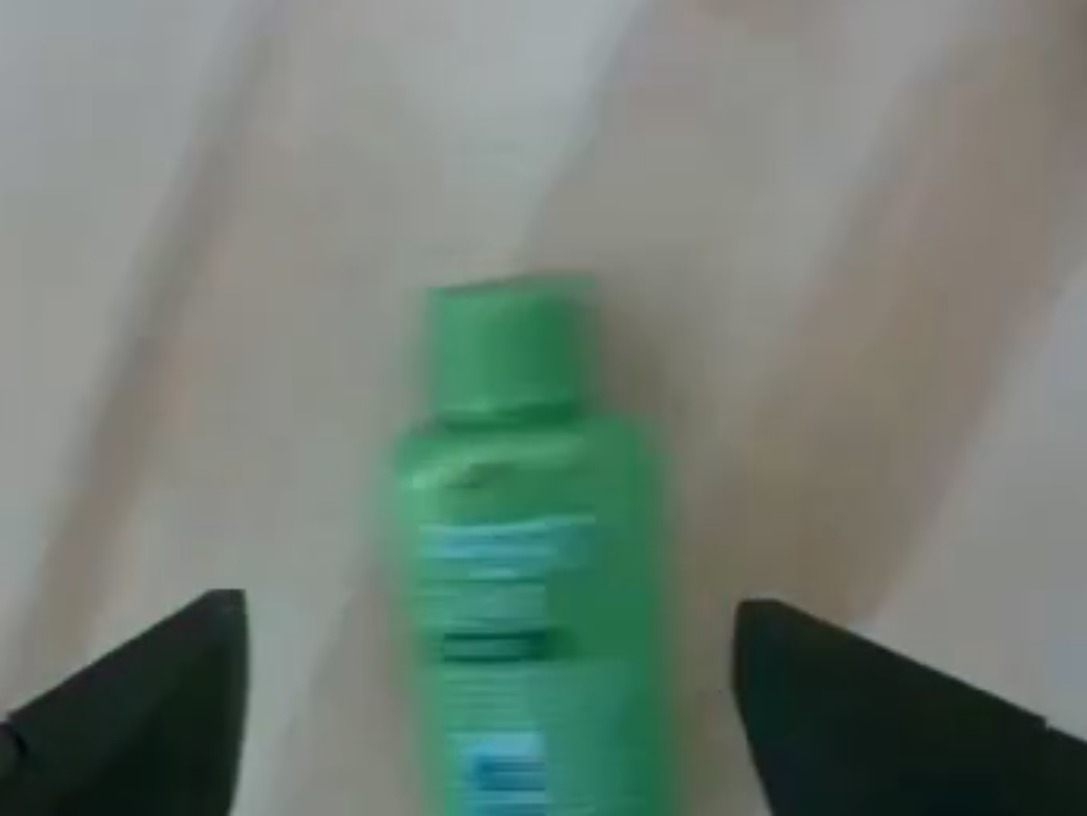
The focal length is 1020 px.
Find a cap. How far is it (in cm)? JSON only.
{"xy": [508, 329], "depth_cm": 13.1}
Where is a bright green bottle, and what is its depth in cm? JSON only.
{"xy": [530, 534], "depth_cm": 13.6}
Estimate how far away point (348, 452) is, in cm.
15.6
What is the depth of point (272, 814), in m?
0.171
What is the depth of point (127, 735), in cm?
7.2
